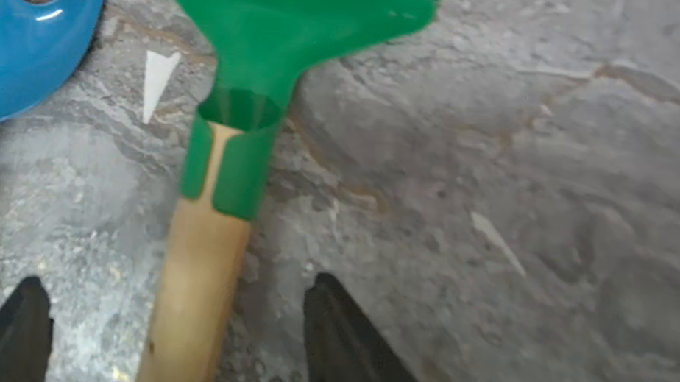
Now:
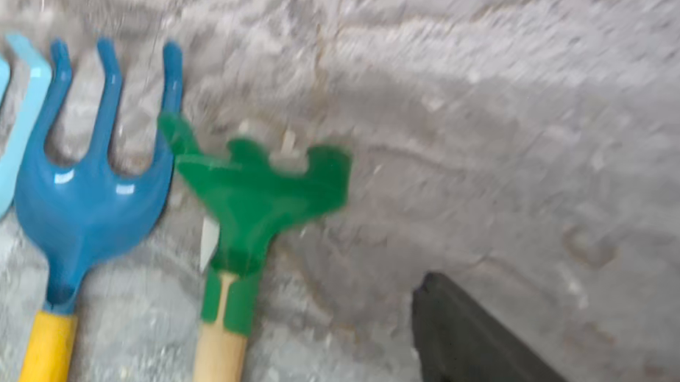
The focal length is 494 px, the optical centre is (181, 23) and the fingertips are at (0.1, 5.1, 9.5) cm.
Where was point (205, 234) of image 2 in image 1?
[153, 72]
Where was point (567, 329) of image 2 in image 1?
out of view
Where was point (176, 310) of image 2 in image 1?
[111, 180]
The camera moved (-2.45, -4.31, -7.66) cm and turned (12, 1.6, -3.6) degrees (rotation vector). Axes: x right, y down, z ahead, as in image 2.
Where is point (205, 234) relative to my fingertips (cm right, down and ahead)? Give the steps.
In image 1: (153, 72)
Lens distortion: small
Corrected for the turn = (153, 72) rotated by (-12, -1.6, 3.6) degrees = (131, 178)
Parallax in x = 131 − 205 = -74 px
Pixels from centre = 131 − 181 = -50 px
Depth = (focal length × move right − pixels from centre × move ahead) / parallax = (494 × (-2.45) − (-50) × (-7.66)) / (-74) = (-1210.3 − 383) / (-74) = -1593.3 / (-74) = 21.5 cm
Right of the camera ≈ 1.1 cm
Down from the camera ≈ 8.6 cm
Offset = (right, down, depth) − fingertips = (1.1, 8.6, 21.5) − (0.1, 5.1, 9.5) = (1.0, 3.5, 12.0) cm
Between the fingers? no
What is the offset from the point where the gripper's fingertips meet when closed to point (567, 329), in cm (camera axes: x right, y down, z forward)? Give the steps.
In image 1: out of view, so can't triangulate
Depth ≈ 16.5 cm
Right of the camera ≈ 13.0 cm
Down from the camera ≈ 9.6 cm
Offset = (right, down, depth) − fingertips = (13.0, 9.6, 16.5) − (0.1, 5.1, 9.5) = (12.9, 4.5, 7.0) cm
Between the fingers? no
